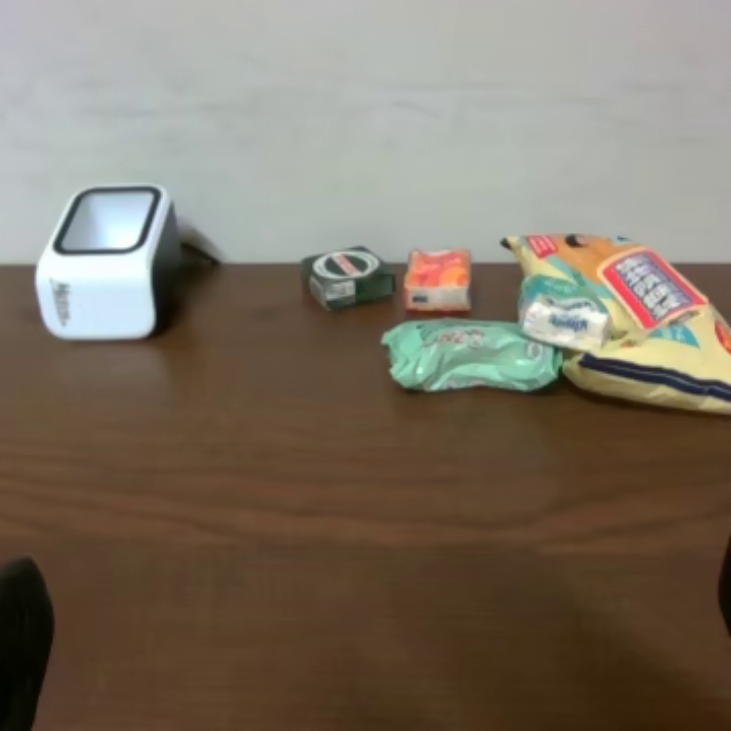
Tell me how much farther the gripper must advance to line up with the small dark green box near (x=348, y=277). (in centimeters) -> ~42.9 cm
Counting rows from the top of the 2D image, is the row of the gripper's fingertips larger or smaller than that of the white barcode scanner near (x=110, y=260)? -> larger
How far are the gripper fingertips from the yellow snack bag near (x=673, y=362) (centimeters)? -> ~33.1 cm
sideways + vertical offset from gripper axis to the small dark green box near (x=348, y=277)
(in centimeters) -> left by 1.8 cm, down by 8.3 cm
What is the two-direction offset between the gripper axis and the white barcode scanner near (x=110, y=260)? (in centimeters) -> left by 18.8 cm, down by 5.8 cm
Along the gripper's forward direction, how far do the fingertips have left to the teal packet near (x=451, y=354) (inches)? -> ~12.1 in
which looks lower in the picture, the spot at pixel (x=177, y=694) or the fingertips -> the spot at pixel (x=177, y=694)
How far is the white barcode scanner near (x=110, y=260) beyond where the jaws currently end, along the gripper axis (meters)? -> ~0.388 m
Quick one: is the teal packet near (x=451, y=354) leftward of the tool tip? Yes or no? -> no
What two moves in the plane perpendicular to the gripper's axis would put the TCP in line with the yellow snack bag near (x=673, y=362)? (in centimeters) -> right by 17.2 cm, down by 8.4 cm
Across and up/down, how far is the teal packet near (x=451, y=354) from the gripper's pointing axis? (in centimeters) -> right by 5.0 cm, down by 9.5 cm
